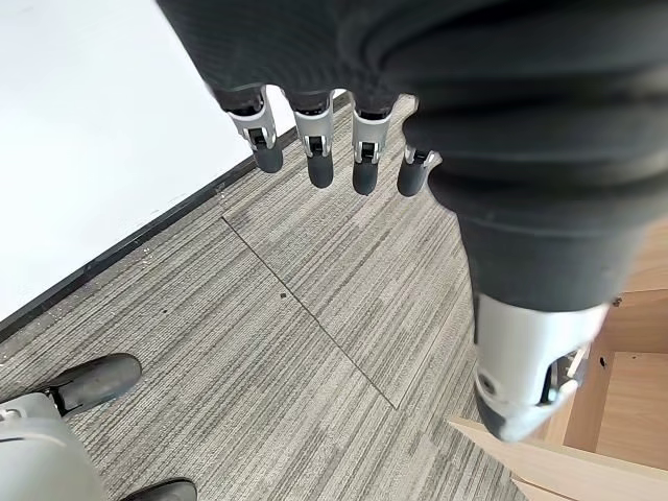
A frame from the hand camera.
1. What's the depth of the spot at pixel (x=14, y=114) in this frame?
~34.6 centimeters
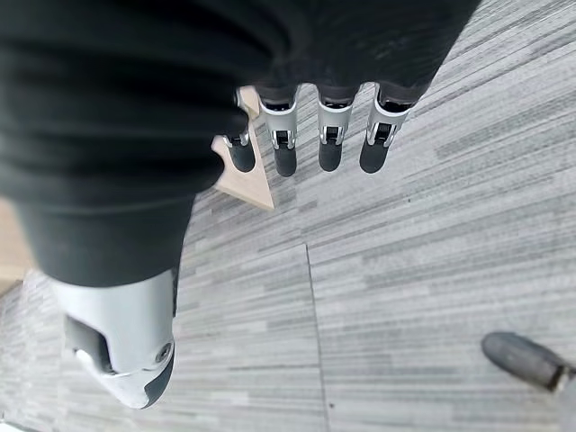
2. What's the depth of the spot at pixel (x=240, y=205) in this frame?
~100.9 centimeters
